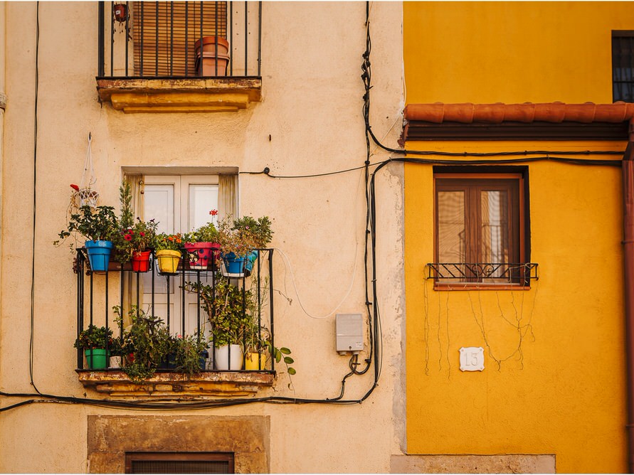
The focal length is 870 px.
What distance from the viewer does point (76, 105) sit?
7.88m

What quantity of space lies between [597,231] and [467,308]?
1345 mm

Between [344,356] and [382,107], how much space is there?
7.38ft

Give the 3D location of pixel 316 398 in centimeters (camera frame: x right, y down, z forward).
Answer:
(-1, 138, 749)

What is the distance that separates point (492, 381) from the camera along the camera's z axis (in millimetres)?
7441

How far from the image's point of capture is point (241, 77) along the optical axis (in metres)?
7.59

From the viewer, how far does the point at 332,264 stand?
7656mm

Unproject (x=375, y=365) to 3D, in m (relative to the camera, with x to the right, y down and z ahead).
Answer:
(0.50, 1.10, 7.50)

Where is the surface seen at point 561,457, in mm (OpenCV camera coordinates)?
(2061, 1860, 7368)

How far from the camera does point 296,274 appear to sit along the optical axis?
7646 millimetres

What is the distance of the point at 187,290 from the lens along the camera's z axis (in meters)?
7.52

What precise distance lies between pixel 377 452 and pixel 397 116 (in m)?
2.94

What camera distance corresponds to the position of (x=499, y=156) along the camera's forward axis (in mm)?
7710

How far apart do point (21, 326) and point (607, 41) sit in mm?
5807

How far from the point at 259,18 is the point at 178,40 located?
2.79ft

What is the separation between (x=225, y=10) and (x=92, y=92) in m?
1.44

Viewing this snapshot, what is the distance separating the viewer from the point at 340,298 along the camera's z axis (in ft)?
25.0

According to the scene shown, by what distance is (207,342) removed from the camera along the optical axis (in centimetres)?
759
